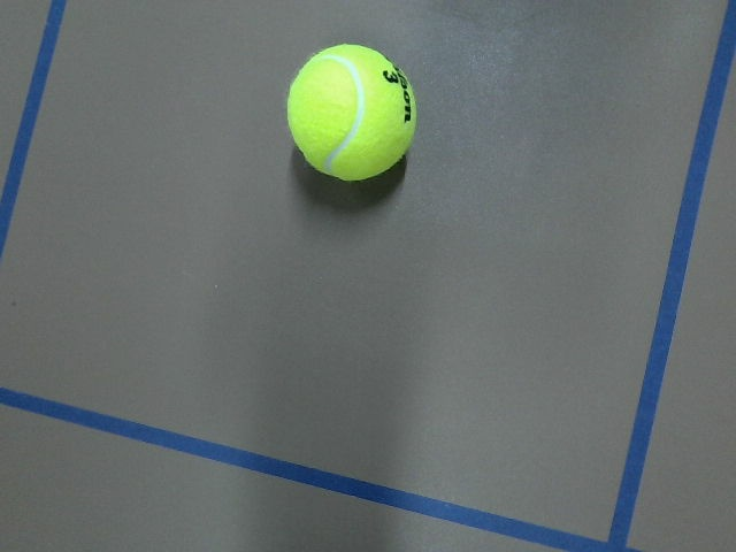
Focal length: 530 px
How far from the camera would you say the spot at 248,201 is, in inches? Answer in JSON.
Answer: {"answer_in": 12.7}
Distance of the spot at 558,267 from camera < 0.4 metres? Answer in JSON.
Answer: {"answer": true}
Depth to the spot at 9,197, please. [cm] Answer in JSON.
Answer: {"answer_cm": 33.5}
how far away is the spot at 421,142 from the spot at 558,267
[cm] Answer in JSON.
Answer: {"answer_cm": 10.8}
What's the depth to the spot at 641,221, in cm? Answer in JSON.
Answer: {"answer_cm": 30.1}
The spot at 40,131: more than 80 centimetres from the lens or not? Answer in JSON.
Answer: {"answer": false}
